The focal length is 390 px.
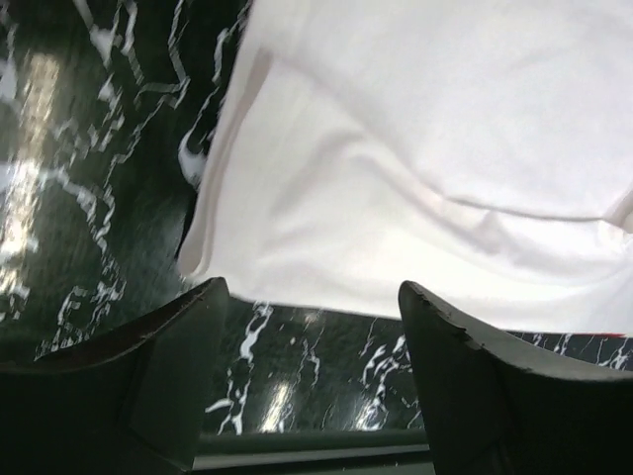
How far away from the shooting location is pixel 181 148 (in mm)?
193

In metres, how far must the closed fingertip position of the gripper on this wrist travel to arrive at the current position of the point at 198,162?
0.098

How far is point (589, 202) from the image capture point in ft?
1.072

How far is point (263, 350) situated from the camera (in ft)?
0.849

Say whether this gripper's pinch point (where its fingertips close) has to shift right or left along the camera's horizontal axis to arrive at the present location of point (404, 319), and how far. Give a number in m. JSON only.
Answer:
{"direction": "right", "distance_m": 0.035}

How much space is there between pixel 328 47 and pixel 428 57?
64mm

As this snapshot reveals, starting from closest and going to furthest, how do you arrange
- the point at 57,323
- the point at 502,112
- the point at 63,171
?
the point at 63,171 < the point at 57,323 < the point at 502,112

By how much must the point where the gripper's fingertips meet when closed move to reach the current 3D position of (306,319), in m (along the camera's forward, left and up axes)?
(0.114, 0.006, -0.034)

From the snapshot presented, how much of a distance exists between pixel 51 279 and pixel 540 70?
0.321m

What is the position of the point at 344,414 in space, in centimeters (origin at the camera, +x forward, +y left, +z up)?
(31.4, -2.2, -14.2)

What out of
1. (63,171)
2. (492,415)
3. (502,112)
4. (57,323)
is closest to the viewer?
(492,415)

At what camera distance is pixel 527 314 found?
34.7cm

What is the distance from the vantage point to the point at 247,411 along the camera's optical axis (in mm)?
273

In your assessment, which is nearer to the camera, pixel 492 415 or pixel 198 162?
pixel 492 415

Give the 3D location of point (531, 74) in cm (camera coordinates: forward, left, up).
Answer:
(25.6, -14.3, 11.2)

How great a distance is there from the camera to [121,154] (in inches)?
7.23

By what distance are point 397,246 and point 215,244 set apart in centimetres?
12.1

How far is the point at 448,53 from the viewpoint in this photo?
227 millimetres

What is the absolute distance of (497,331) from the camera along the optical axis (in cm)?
9.6

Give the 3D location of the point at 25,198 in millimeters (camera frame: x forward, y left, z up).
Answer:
(175, 134, 20)

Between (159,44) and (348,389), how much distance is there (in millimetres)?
263

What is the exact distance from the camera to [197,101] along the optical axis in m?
0.188

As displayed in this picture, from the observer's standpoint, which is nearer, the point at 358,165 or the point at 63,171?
the point at 63,171

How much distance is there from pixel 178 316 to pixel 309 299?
0.156 m

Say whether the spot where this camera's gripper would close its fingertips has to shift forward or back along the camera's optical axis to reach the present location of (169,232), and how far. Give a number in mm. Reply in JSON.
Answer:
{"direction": "forward", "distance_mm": 57}

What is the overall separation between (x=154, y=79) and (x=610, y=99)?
325 millimetres

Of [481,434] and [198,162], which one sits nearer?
[481,434]
